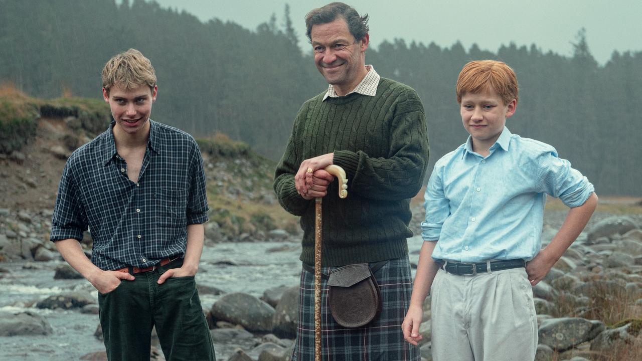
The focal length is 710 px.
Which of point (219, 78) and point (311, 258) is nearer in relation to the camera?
point (311, 258)

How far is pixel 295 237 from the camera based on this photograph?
2103 centimetres

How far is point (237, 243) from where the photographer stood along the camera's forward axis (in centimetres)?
1914

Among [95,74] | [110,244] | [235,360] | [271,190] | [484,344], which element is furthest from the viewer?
[95,74]

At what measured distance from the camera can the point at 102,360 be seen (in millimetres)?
6137

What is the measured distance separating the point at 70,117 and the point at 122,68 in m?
19.8

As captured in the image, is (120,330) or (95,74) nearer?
(120,330)

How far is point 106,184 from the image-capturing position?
9.50 ft

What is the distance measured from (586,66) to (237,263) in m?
66.0

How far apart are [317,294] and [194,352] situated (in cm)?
56

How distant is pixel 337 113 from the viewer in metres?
3.11

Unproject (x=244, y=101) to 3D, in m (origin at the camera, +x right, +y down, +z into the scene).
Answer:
(-5.22, -5.39, 48.34)

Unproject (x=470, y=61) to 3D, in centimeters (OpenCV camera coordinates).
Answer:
(57, -46, 273)

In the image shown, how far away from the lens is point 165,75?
44.8m

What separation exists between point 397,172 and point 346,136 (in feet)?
1.02

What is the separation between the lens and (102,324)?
3.02 meters

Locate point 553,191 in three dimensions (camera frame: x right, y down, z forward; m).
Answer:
(0.81, 0.04, 2.49)

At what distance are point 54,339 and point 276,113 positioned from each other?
42.0 m

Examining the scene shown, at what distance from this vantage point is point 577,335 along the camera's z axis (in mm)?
5199

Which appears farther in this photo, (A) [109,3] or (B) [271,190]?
(A) [109,3]

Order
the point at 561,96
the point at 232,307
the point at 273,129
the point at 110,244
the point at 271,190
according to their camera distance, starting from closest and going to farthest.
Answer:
the point at 110,244, the point at 232,307, the point at 271,190, the point at 273,129, the point at 561,96

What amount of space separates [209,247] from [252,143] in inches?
1245

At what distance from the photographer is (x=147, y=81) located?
2.83m
